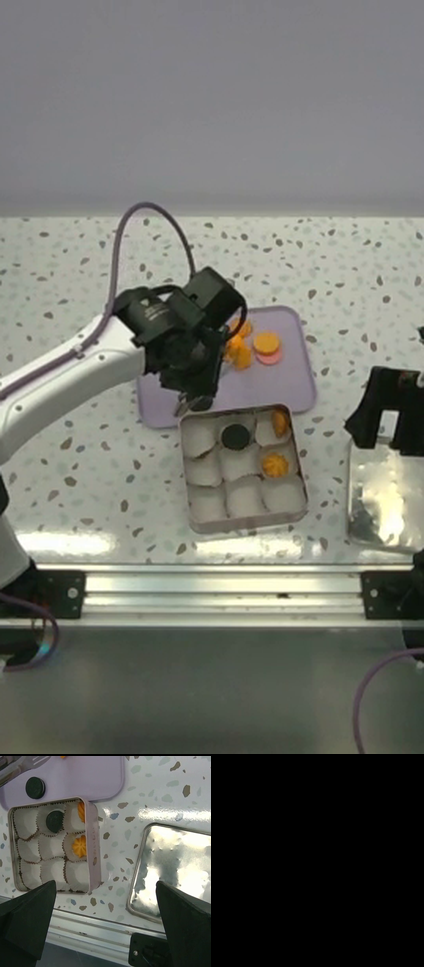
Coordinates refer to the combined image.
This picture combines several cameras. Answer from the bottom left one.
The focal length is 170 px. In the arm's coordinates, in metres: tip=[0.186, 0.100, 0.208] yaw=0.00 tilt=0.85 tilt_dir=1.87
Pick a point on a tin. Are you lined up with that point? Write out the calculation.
Tin: pixel (93, 844)
Going straight down, the gripper lands at: (139, 865)
Error right in the image ≈ -0.083 m
Error up in the image ≈ 0.042 m
Image right, in the arm's axes = (cos(yaw), sin(yaw)) = (cos(0.00), sin(0.00)) = (1.000, 0.000)
Image up, in the arm's axes = (-sin(yaw), cos(yaw)) = (0.000, 1.000)
Move = error right × image right + error up × image up = -0.083 × (1.000, 0.000) + 0.042 × (0.000, 1.000) = (-0.083, 0.042) m
Target = tip + move = (0.186, 0.100) + (-0.083, 0.042) = (0.103, 0.142) m
Distance to move = √((-0.083)² + 0.042²) = 0.093 m
Lined up (within 0.02 m)? 0.093 ≥ 0.02, so no
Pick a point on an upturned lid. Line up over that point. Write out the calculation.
Upturned lid: pixel (182, 870)
Going straight down, the gripper lands at: (139, 865)
Error right in the image ≈ 0.080 m
Error up in the image ≈ -0.007 m
Image right, in the arm's axes = (cos(yaw), sin(yaw)) = (cos(0.00), sin(0.00)) = (1.000, 0.000)
Image up, in the arm's axes = (-sin(yaw), cos(yaw)) = (0.000, 1.000)
Move = error right × image right + error up × image up = 0.080 × (1.000, 0.000) + (-0.007) × (0.000, 1.000) = (0.080, -0.007) m
Target = tip + move = (0.186, 0.100) + (0.080, -0.007) = (0.266, 0.093) m
Distance to move = √(0.080² + (-0.007)²) = 0.080 m
Lined up to begin with (within 0.02 m)? 0.080 ≥ 0.02, so no
